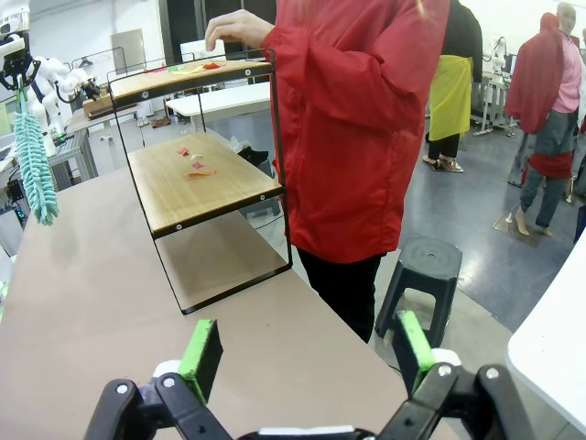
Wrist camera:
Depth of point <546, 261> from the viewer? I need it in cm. Approximately 159.1 cm.
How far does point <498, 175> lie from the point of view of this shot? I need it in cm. Approximately 259.8 cm.
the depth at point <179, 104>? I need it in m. Approximately 2.001 m.
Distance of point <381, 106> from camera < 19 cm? No.
